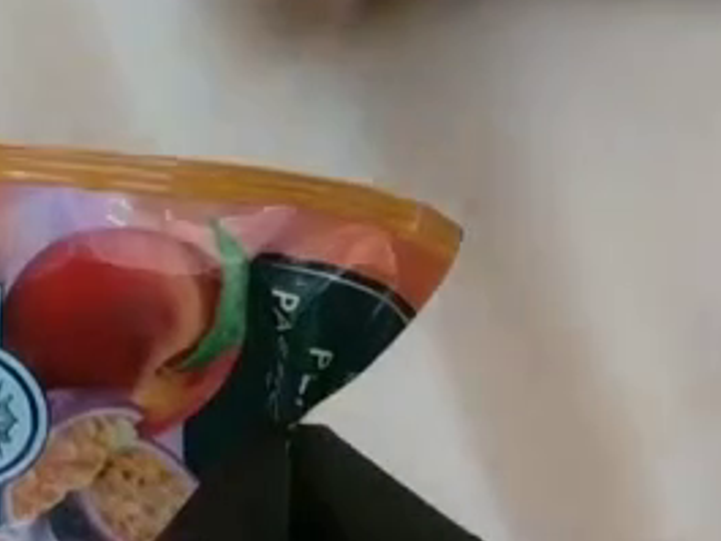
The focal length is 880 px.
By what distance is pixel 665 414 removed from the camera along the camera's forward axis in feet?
0.785

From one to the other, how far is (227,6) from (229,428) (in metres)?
0.116

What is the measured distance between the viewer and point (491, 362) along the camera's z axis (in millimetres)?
223

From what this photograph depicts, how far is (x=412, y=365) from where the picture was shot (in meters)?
0.216

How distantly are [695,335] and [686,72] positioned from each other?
6.5cm

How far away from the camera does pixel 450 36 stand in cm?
20.8

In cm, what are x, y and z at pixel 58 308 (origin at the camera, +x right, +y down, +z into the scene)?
(-3.4, 0.4, 9.6)

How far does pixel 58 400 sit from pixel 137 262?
1.9cm

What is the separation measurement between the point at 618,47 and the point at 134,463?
16.4 centimetres

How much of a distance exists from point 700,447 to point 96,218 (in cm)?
19.5

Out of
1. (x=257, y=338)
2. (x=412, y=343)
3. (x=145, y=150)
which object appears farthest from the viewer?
(x=412, y=343)

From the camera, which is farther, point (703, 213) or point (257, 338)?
point (703, 213)

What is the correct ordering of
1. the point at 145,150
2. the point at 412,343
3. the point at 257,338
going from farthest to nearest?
1. the point at 412,343
2. the point at 145,150
3. the point at 257,338

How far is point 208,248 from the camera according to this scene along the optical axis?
3.88 inches

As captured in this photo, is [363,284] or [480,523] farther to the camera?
[480,523]

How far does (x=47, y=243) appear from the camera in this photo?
0.309ft

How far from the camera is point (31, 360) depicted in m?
0.097

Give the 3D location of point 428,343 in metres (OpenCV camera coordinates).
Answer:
(0.015, 0.018, 0.217)

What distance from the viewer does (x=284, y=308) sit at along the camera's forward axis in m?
0.102

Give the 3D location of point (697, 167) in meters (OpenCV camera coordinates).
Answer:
(0.080, -0.025, 0.231)

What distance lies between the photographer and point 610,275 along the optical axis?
0.751ft

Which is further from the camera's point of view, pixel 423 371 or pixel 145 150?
pixel 423 371

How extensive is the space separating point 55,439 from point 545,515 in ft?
0.533
